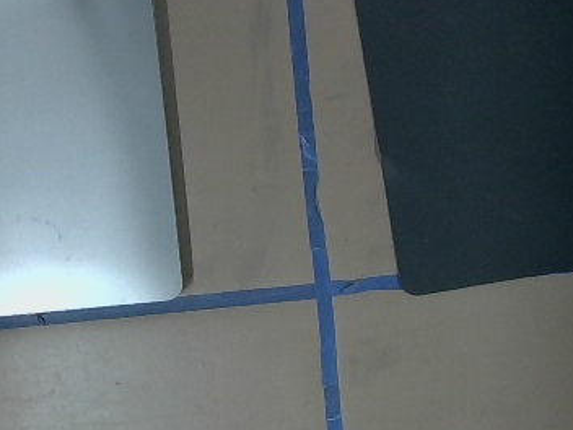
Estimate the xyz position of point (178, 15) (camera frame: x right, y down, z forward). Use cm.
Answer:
(-6.7, -12.3, 47.8)

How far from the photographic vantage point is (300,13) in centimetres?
47.9

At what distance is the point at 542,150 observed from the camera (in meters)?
0.480

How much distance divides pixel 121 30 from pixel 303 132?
5.03 inches

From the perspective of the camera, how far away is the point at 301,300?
48.4cm

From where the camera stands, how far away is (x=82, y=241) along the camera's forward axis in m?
0.475

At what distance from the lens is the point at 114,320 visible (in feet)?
1.585

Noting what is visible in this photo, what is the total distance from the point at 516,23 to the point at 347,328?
218 mm

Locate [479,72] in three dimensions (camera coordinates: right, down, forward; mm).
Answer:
(120, -88, 478)

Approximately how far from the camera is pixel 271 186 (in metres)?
0.482

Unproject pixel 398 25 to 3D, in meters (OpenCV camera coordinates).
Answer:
(0.069, -0.117, 0.478)

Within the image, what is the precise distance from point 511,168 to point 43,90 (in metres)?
0.296

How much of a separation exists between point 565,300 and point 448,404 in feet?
0.331

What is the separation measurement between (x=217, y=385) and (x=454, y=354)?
0.509ft

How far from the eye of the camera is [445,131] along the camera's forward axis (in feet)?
1.573

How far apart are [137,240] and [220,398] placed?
0.115m

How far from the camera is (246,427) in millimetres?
486

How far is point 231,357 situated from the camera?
485mm
